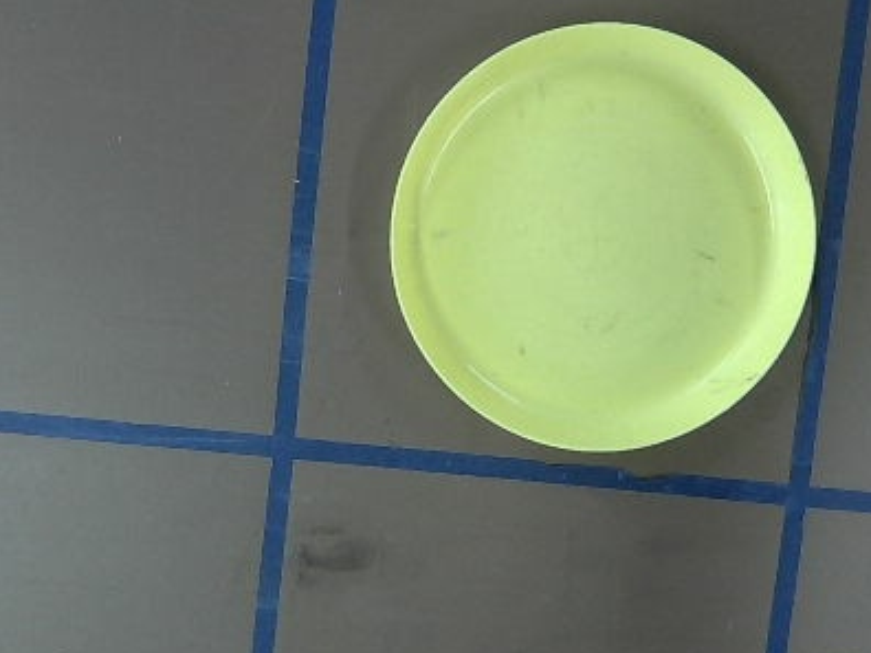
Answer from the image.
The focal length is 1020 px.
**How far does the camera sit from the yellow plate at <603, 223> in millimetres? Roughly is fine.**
454 mm.

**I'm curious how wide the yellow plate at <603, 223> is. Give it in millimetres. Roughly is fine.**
184 mm.

